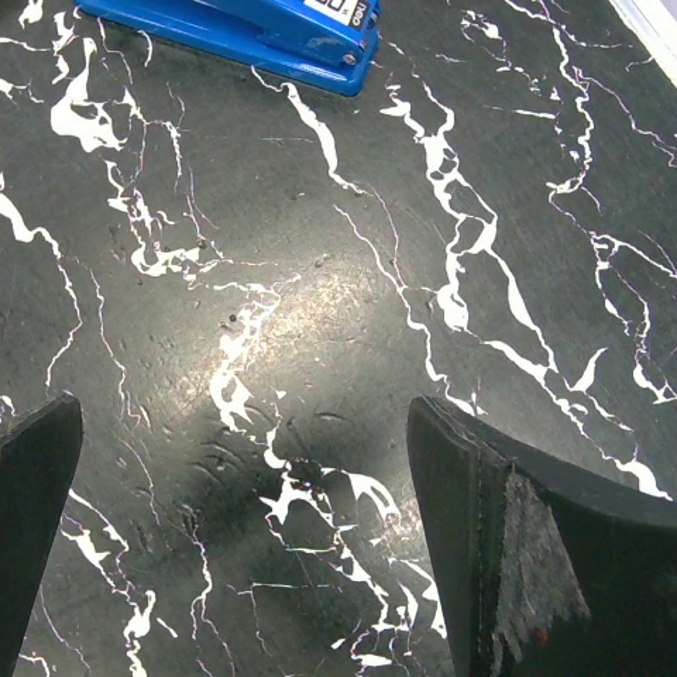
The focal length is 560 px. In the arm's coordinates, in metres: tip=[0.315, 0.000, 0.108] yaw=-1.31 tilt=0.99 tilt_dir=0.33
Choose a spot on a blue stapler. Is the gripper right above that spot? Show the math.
Blue stapler: pixel (320, 43)
Going straight down, the gripper lands at: (271, 404)
Offset right in the image ≈ 0.023 m
Offset up in the image ≈ 0.152 m
Image right, in the arm's axes = (cos(yaw), sin(yaw)) = (cos(-1.31), sin(-1.31)) = (0.258, -0.966)
Image up, in the arm's axes = (-sin(yaw), cos(yaw)) = (0.966, 0.258)
Move = offset right × image right + offset up × image up = 0.023 × (0.258, -0.966) + 0.152 × (0.966, 0.258) = (0.153, 0.017) m
Goal = tip + move = (0.315, 0.000) + (0.153, 0.017) = (0.468, 0.017) m
Length of the move = √(0.153² + 0.017²) = 0.154 m
Lined up (within 0.02 m)? 0.154 ≥ 0.02, so no
